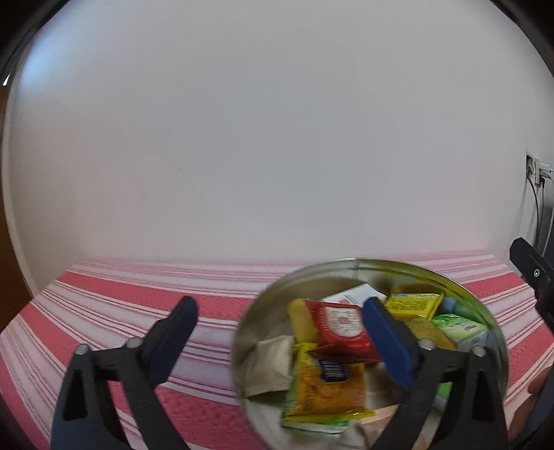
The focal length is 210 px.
Operator: What's the length of the vector from the surface at column 152, row 115 to the surface at column 236, row 241?
Robot: Roughly 29.1 centimeters.
Operator: Give the 3D distance separating the surface at column 394, row 94 and the surface at column 358, row 338.
Robot: About 37.6 centimeters, straight-line.
Operator: Work out how far the surface at column 339, row 125 is from the surface at column 303, row 167.
Robot: The distance is about 9.3 centimeters.
Operator: Which of the surface at column 152, row 115 and the surface at column 358, row 338 is the camera farther from?
Robot: Looks like the surface at column 152, row 115.
